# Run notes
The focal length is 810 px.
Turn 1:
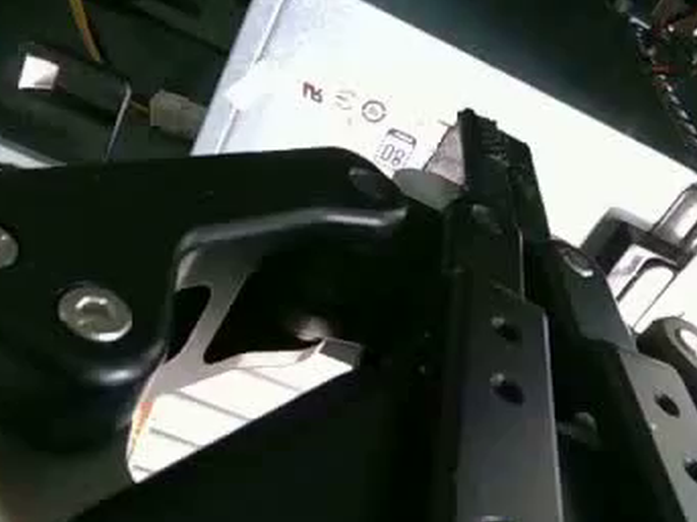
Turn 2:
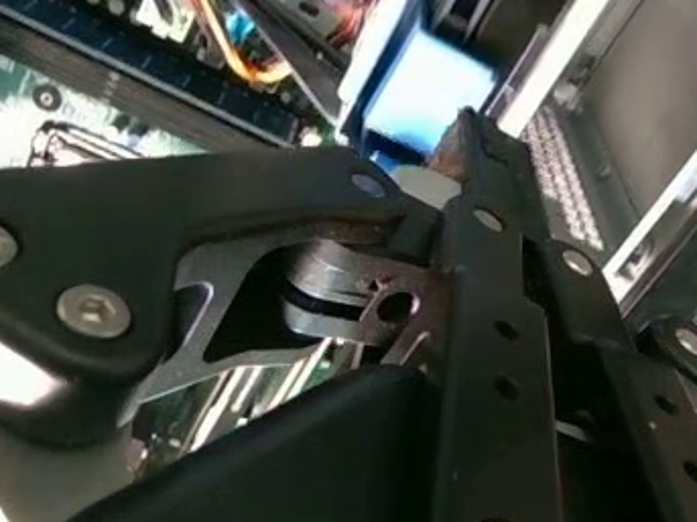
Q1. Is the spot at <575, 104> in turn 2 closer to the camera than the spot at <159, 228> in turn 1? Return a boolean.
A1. false

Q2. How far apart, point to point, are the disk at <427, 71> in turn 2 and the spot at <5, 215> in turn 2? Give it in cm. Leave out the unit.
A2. 12

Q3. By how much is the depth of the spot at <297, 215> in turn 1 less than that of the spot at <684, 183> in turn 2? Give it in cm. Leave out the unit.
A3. 8

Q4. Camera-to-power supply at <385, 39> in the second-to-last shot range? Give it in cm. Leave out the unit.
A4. 20

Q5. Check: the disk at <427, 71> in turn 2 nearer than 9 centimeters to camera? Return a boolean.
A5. false

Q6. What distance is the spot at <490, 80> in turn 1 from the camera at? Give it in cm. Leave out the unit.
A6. 21

